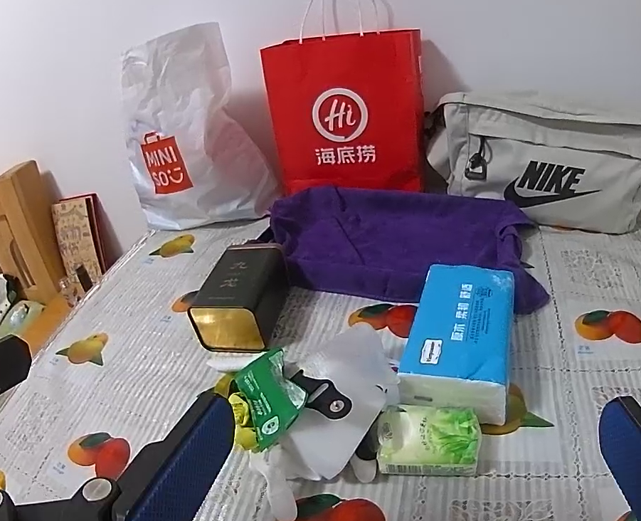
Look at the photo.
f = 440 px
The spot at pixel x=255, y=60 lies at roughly 0.73 meters from the camera.
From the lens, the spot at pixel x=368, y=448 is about 0.32 meters away.
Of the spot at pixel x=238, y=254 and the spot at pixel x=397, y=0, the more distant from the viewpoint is the spot at pixel x=397, y=0.
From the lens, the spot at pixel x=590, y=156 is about 0.51 meters away.
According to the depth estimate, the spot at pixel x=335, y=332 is 0.47 meters from the camera.
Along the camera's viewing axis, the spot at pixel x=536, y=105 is 0.53 meters out.
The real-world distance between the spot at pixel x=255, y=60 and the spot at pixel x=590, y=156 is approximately 0.59 meters.
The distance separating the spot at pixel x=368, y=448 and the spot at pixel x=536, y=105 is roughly 0.50 meters.
